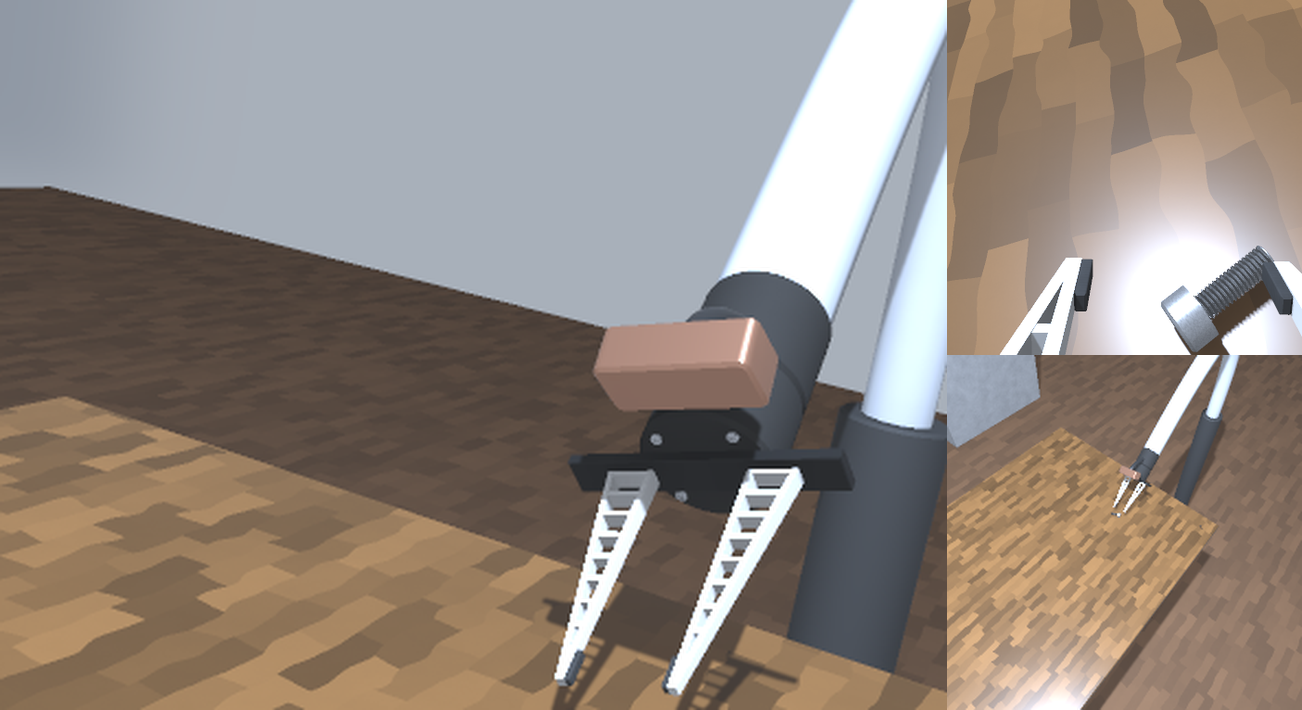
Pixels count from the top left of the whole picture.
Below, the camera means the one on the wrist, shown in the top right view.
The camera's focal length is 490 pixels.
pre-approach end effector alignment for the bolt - 1 centimeter right, 2 centimeters down
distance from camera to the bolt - 13 centimeters
